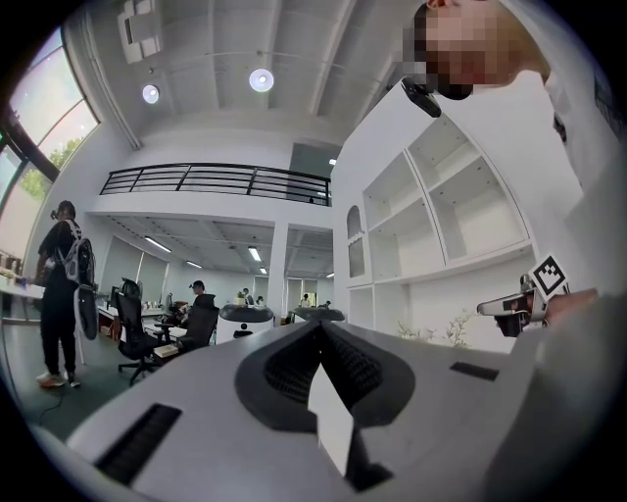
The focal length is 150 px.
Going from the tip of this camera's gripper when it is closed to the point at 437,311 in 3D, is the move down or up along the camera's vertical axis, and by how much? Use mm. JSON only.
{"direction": "down", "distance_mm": 269}

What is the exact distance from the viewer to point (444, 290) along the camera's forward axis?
598 millimetres

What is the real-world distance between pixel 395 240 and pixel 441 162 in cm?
54.2

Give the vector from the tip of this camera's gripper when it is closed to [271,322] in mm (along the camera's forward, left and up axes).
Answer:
(1130, 402, -602)

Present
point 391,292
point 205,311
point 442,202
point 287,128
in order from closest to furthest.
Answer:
point 442,202 → point 391,292 → point 205,311 → point 287,128

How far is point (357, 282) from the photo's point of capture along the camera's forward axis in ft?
2.919

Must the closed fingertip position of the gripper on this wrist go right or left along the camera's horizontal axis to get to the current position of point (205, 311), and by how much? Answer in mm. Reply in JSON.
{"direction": "left", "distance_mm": 1250}

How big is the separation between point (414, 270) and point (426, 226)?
251 mm

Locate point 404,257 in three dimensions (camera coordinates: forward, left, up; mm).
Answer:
(825, -545, -44)

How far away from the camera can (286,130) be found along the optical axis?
2883mm

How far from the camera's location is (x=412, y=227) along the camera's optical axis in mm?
760

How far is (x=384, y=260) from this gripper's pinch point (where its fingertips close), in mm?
812

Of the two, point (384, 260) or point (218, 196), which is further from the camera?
point (218, 196)

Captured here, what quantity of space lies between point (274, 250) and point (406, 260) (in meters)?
1.632

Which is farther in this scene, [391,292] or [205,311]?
[205,311]

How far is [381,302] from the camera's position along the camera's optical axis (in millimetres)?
728

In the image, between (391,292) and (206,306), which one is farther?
(206,306)

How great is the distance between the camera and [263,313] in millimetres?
1249

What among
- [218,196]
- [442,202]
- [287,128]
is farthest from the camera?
[287,128]

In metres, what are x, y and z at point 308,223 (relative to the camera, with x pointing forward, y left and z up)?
(2.254, 0.109, 0.421)

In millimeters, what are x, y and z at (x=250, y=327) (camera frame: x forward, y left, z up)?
(1082, 535, -643)

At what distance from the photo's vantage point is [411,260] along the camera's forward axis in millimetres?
773

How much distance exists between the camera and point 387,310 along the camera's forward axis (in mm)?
727

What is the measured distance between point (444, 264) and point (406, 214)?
1.053ft

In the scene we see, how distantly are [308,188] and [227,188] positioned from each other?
1470mm

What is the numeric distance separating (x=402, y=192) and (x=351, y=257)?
561mm

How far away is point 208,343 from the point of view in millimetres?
1182
